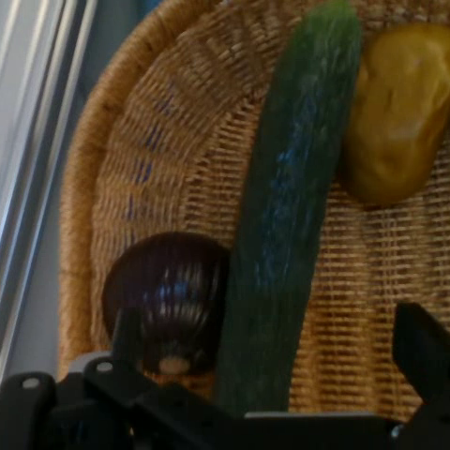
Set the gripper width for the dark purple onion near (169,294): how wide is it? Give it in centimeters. About 6.5 cm across.
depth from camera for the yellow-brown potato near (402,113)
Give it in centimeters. The depth is 27.4 cm.
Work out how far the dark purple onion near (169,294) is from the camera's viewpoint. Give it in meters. About 0.280 m.
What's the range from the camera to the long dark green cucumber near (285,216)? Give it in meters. Approximately 0.258 m.
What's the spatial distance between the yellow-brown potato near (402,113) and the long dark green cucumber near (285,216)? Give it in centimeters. ~7.8 cm
